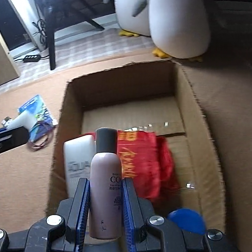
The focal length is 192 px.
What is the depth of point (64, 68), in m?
0.435
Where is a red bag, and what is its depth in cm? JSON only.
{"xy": [147, 161], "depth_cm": 20.2}
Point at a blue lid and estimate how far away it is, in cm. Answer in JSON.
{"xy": [186, 220], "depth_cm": 17.6}
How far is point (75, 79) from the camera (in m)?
0.287
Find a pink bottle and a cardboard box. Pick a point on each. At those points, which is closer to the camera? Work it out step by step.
Pink bottle: pixel (105, 183), depth ≈ 11.1 cm
Cardboard box: pixel (197, 118), depth ≈ 20.5 cm
Compare the depths: 11.1 < 20.5
Answer: pink bottle
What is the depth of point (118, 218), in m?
0.106
